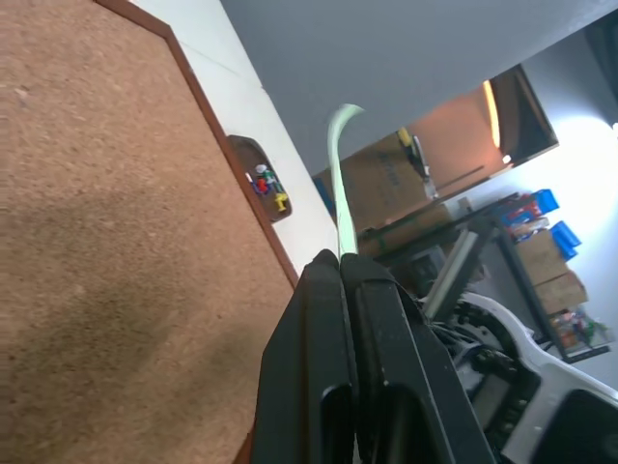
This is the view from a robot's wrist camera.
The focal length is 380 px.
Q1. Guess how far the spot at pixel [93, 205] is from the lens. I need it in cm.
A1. 15.8 cm

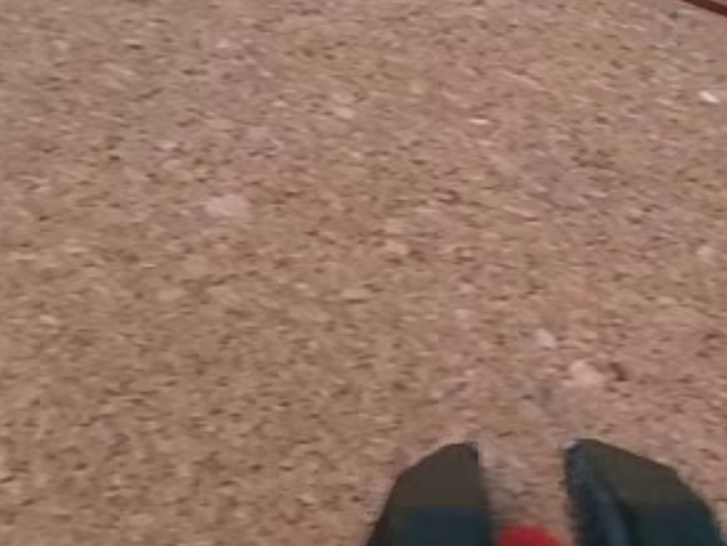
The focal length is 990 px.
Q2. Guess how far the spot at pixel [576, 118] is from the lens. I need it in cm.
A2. 14.6 cm

